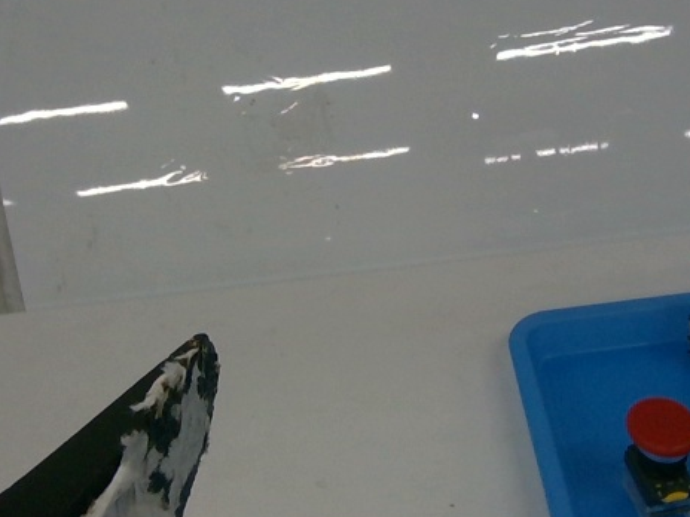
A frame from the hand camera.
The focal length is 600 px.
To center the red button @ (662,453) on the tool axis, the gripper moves 5 inches right and 8 inches down.
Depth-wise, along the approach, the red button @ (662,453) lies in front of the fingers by 5 inches.
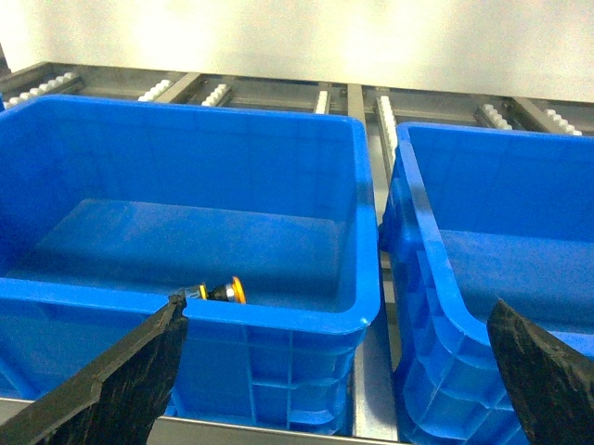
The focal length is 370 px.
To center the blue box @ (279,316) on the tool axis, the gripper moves 1 inch left and 3 inches down.
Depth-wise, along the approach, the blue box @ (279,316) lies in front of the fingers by 3 inches.
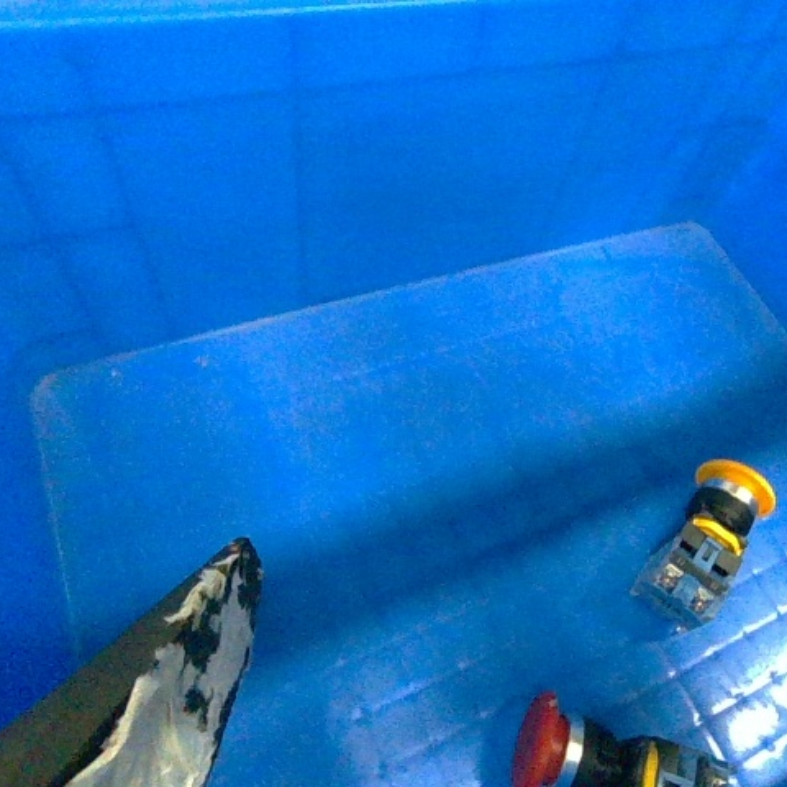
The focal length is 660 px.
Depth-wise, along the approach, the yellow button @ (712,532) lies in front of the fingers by 6 inches.
